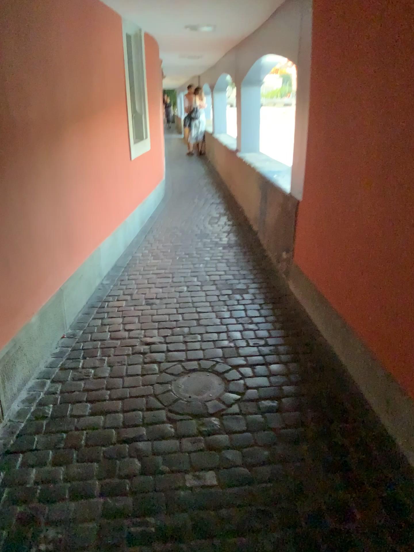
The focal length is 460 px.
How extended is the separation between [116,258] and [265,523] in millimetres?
2759

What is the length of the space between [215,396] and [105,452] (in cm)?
56

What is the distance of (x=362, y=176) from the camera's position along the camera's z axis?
2.09 meters

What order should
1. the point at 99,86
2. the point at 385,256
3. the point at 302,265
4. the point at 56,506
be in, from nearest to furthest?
the point at 56,506 → the point at 385,256 → the point at 302,265 → the point at 99,86

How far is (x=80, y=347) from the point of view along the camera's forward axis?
257cm

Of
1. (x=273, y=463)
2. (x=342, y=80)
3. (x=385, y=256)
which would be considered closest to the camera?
(x=273, y=463)

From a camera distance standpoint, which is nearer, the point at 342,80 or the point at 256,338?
the point at 342,80

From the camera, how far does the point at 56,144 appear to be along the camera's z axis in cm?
257

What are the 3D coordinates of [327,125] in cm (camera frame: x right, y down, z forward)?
(67, -80, 252)

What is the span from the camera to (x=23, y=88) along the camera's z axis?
2160 mm

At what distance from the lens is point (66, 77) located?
2.73 meters

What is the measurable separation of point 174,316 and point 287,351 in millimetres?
778

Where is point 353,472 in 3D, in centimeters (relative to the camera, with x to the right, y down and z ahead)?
(55, 75, 170)

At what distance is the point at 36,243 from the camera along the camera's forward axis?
2.32 m

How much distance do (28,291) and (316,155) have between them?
178 centimetres

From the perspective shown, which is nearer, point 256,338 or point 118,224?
point 256,338

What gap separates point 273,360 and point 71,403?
3.39ft

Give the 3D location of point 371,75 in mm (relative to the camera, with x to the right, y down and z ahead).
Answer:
(702, -829, 1948)

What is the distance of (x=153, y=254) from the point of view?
403 centimetres

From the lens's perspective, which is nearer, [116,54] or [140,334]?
[140,334]

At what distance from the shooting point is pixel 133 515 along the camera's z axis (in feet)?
5.05

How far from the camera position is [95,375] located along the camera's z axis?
7.58 ft

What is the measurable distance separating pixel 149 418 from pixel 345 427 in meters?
0.84
